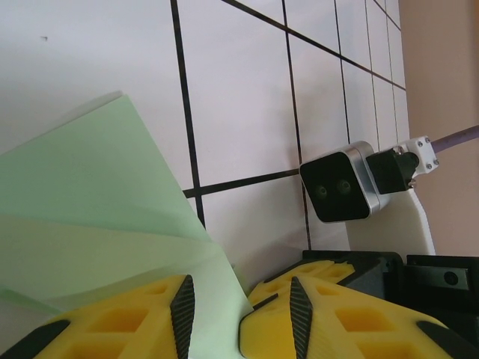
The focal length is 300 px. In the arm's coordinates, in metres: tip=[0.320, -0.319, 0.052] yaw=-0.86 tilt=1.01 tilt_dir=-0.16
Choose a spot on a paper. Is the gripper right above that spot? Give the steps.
Paper: pixel (97, 171)
Where the gripper would land: (175, 275)
Gap right in the image ≈ -0.028 m
Gap up in the image ≈ 0.038 m
Image right, in the arm's axes = (cos(yaw), sin(yaw)) = (cos(-0.86), sin(-0.86)) = (0.652, -0.758)
Image up, in the arm's axes = (-sin(yaw), cos(yaw)) = (0.758, 0.652)
Move = gap right × image right + gap up × image up = -0.028 × (0.652, -0.758) + 0.038 × (0.758, 0.652) = (0.011, 0.046) m
Goal = tip + move = (0.320, -0.319) + (0.011, 0.046) = (0.331, -0.273) m
Distance to move = √(0.011² + 0.046²) = 0.047 m
Lined up (within 0.02 m)? 0.047 ≥ 0.02, so no
